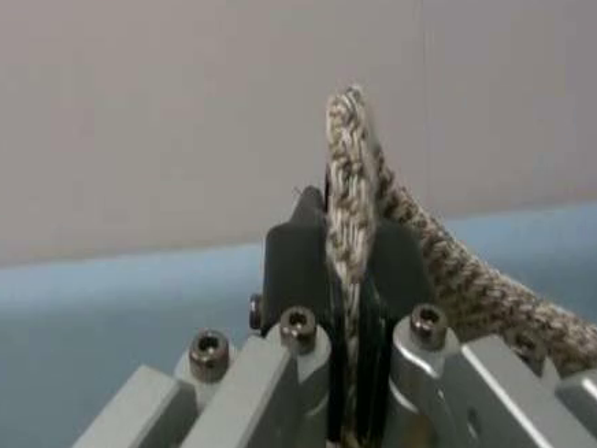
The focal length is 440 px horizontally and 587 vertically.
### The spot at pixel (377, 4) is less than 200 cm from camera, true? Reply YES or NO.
YES

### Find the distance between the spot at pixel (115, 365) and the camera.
78.3 cm

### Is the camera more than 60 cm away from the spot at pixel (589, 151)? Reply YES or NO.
YES

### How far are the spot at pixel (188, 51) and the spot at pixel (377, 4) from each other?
33.1 cm

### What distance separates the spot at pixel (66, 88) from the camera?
82.6 cm

